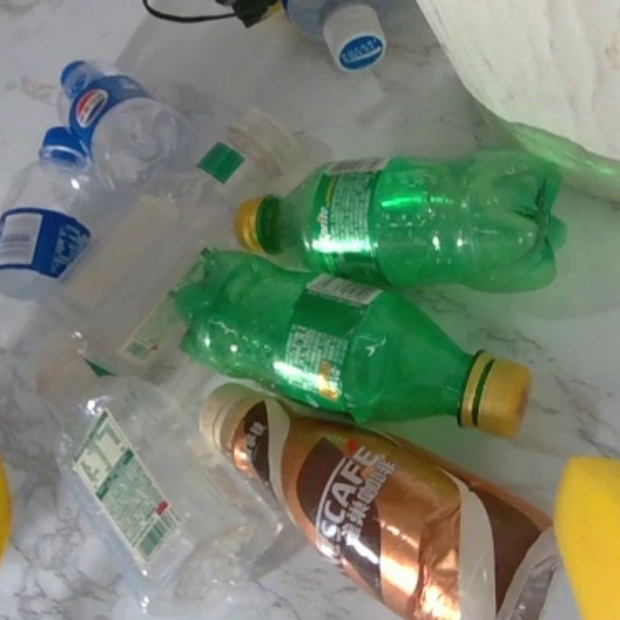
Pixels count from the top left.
You point straight at the brown bottle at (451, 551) after moving 0.056 meters right and 0.115 meters down.
The scene depth at the brown bottle is 0.217 meters.
